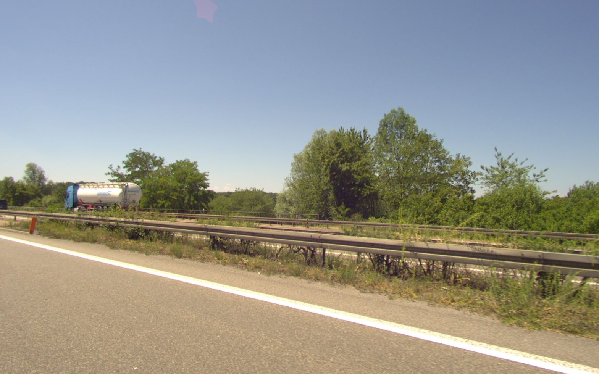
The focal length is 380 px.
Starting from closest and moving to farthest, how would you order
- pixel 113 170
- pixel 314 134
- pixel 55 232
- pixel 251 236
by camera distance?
pixel 251 236 → pixel 55 232 → pixel 314 134 → pixel 113 170

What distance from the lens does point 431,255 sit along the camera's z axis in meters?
6.79

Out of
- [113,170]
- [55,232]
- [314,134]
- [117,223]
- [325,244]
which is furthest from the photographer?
[113,170]

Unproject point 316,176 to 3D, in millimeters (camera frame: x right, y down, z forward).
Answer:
(1735, -1026, 40071)

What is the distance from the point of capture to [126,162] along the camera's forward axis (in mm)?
60773

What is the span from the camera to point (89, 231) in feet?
44.3

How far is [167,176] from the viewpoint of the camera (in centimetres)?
5600

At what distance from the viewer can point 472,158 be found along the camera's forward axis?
38785mm

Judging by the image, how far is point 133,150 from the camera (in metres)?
60.0

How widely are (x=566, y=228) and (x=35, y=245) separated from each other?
26.7 m

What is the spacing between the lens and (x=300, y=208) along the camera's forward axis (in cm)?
4308

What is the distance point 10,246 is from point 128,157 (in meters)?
51.4

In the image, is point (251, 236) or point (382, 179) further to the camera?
point (382, 179)

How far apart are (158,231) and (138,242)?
743 millimetres

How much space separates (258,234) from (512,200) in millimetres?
23337

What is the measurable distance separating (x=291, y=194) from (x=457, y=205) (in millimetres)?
20421

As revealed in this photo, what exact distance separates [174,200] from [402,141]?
33.7 metres

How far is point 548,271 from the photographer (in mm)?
5725

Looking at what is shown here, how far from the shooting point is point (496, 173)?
116 feet

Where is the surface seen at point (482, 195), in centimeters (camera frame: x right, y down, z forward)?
(1329, 61, 2835)

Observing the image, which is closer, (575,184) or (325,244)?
(325,244)

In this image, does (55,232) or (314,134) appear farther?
(314,134)

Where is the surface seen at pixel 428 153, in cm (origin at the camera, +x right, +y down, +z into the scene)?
(1266, -316, 3809)
